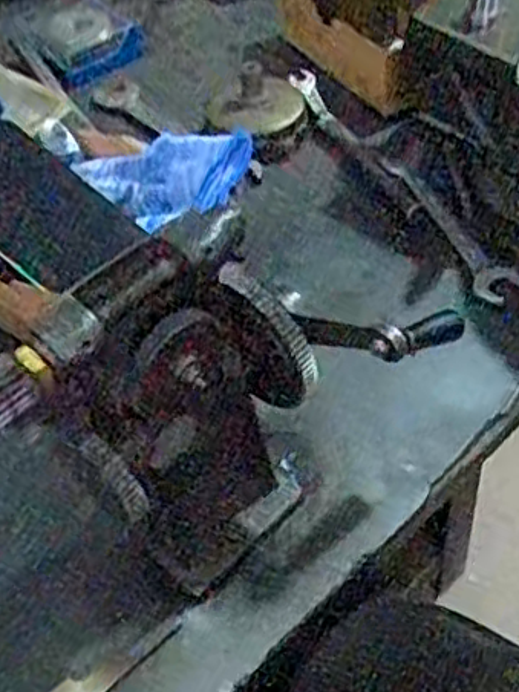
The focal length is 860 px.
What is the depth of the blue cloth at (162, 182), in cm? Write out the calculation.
Edges: (88, 186), (251, 137)
True span ≈ 11.3 cm
Span in the image = sqrt((251 - 88)^2 + (186 - 137)^2) = 170 px
Depth = focal length * true span / span in the image = 860 * 11.3 / 170 = 57.2 cm
